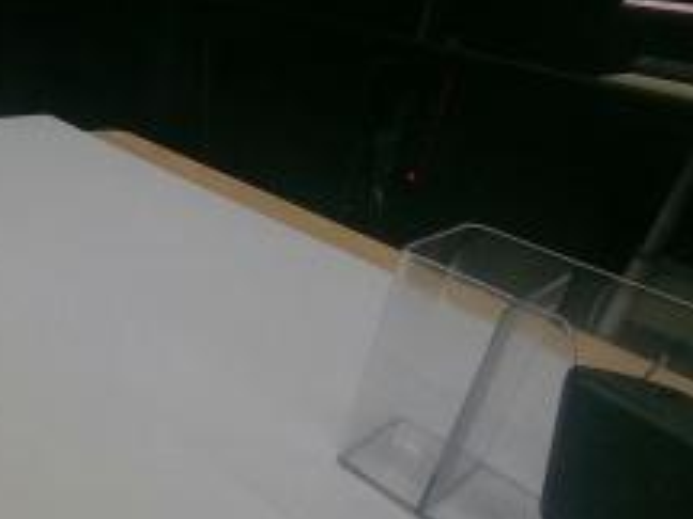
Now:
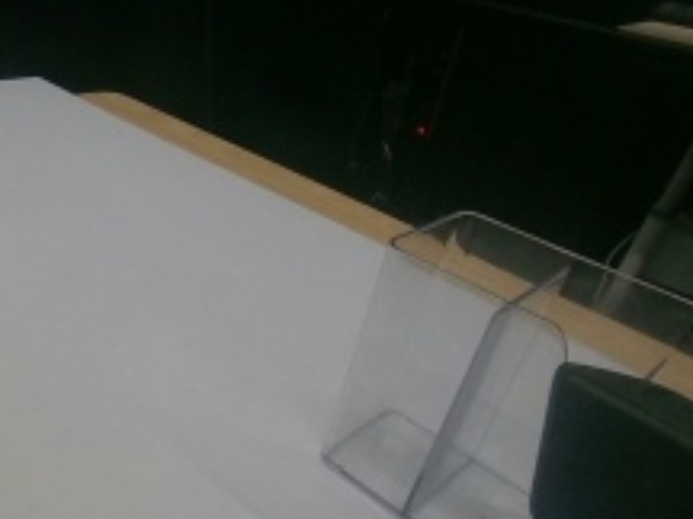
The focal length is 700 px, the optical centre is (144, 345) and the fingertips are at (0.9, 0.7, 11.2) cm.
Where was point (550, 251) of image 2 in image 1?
[551, 258]
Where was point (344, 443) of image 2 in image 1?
[358, 447]
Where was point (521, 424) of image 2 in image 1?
[525, 432]
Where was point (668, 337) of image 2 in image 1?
[658, 359]
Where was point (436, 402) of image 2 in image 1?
[444, 410]
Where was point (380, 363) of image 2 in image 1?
[390, 374]
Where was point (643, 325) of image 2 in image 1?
[634, 348]
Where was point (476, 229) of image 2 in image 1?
[480, 239]
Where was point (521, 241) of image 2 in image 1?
[524, 251]
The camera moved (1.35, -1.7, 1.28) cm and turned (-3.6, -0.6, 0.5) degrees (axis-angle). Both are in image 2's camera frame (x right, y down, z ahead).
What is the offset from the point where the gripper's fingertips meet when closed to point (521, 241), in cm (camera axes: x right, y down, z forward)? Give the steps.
In image 1: (524, 251)
Lens distortion: small
Without the rotation = (524, 251) rotated by (3.6, 0.6, -0.5) degrees = (537, 202)
Parallax in y = 202 − 241 = -39 px
Pixels from centre = 202 − 345 = -143 px
Depth = (focal length × move down − pixels from centre × move ahead) ÷ parallax = (700 × (-1.7) − (-143) × 1.28) ÷ (-39) = (-1190 − (-183.04)) ÷ (-39) = -1006.96 ÷ (-39) = 25.8 cm
Right of the camera ≈ 14.0 cm
Down from the camera ≈ -3.9 cm
Offset = (right, down, depth) − fingertips = (14.0, -3.9, 25.8) − (0.9, 0.7, 11.2) = (13.1, -4.6, 14.6) cm
Is that point where the fingertips would close? no
